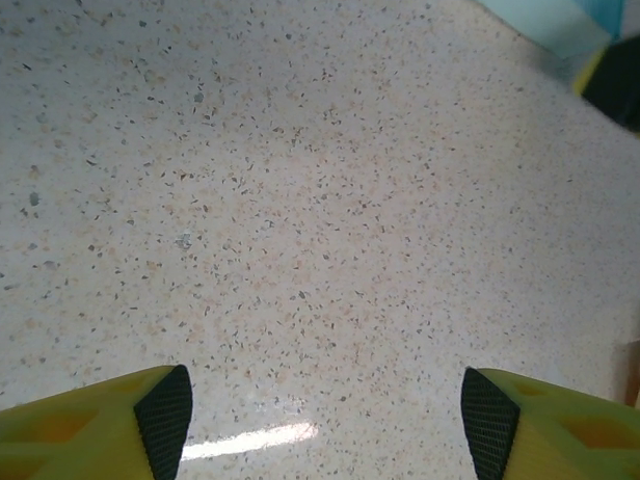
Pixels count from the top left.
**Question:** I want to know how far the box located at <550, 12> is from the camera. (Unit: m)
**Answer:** 0.29 metres

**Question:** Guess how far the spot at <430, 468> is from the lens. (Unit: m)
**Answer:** 0.29 metres

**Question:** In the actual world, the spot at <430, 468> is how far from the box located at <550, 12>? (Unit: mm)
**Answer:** 343 millimetres

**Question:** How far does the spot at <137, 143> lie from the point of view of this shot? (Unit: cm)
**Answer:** 19 centimetres

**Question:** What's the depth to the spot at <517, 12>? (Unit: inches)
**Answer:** 12 inches

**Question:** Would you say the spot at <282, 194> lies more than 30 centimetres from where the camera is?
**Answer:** no

